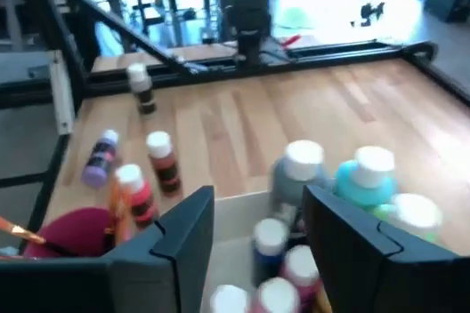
To be in line with the brownish-orange paint bottle at pixel x=160, y=148, the fingertips should slide 103 mm left.
Ignoring sideways offset, the brownish-orange paint bottle at pixel x=160, y=148 is ahead of the fingertips along the gripper's axis by 230 mm.
The side offset from the fingertips to the white cap at pixel x=304, y=151 works out to 43 mm right.
